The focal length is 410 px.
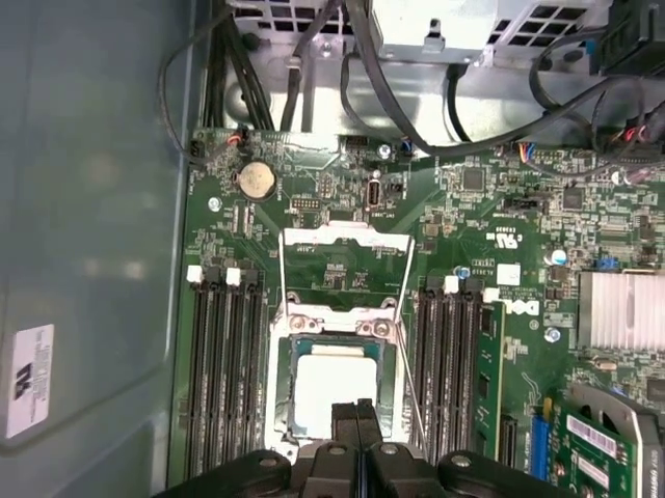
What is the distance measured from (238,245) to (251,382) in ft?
0.251

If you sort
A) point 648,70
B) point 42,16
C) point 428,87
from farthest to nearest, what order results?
1. point 428,87
2. point 648,70
3. point 42,16

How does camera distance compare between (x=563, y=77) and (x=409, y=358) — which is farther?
(x=563, y=77)

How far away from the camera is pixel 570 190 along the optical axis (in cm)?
23.5

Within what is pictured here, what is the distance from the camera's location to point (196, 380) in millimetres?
226

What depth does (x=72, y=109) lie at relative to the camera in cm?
13.3

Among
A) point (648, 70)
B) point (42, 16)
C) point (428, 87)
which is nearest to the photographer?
point (42, 16)

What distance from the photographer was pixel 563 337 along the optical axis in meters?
0.231

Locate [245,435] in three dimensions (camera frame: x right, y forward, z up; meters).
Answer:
(-0.047, 0.226, -0.101)

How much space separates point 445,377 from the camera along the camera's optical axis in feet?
0.743

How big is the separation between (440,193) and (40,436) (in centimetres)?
20.8

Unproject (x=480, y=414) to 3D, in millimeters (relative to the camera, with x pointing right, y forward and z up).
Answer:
(79, 215, -85)

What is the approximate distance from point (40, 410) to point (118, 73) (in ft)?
0.407

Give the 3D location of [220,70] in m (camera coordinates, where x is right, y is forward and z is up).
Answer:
(-0.067, 0.252, 0.113)

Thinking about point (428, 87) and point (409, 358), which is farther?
point (428, 87)

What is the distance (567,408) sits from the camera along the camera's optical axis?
0.666 ft

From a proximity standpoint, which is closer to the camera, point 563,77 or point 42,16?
point 42,16

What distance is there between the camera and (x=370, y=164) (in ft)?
0.774

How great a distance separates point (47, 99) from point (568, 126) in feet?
0.869

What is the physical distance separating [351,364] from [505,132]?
16.7 cm

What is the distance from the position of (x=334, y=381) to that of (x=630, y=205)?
0.644 ft

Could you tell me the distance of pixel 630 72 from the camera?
0.612 ft

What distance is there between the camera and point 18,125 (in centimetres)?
10.9
